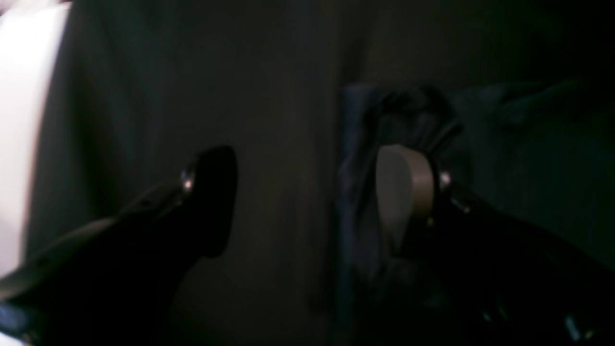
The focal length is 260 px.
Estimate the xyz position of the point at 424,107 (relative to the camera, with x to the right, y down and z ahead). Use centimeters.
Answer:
(9.9, -6.0, 23.0)

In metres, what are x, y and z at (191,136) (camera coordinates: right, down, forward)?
(-0.140, -0.046, 0.302)

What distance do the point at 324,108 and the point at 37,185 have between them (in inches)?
17.21

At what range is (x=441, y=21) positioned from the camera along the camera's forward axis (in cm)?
22.9

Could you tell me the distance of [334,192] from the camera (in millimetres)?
252

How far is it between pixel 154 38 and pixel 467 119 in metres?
0.357

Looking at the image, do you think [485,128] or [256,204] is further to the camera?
[256,204]

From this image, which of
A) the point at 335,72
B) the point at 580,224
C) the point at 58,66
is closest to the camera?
the point at 580,224

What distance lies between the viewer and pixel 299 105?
0.871ft

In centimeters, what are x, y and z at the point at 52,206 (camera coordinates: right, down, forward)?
(-36.6, 4.4, 36.1)

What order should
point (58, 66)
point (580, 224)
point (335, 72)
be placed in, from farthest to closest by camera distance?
point (58, 66) > point (335, 72) > point (580, 224)

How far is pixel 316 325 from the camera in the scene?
0.834ft

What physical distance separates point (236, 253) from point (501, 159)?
0.864 feet

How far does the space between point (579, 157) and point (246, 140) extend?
28.2 centimetres

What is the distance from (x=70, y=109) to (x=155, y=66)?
0.149 m

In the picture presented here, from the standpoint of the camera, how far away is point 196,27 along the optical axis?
0.299 meters

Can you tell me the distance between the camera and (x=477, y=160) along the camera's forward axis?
0.695 feet

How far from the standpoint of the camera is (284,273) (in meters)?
0.264

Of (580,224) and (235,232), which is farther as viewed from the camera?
(235,232)

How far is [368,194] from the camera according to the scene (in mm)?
241

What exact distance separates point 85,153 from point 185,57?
189mm

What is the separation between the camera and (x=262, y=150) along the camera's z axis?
275 mm

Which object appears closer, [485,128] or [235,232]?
[485,128]
